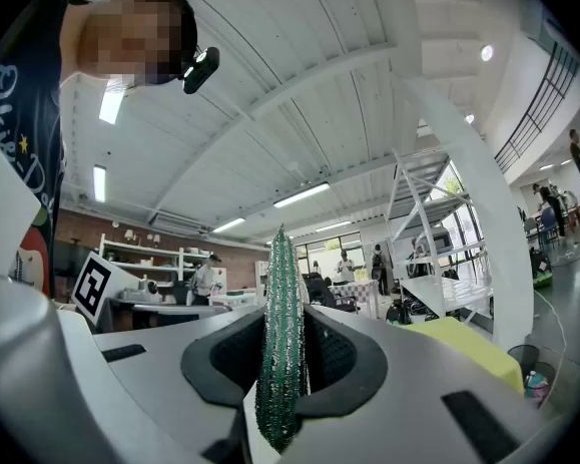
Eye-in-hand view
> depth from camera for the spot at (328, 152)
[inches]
95.1in
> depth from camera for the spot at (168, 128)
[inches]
57.9in
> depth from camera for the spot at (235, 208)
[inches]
154.5in
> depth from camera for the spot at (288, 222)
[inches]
213.9in
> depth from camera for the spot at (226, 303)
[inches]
96.2in
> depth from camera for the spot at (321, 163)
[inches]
105.2in
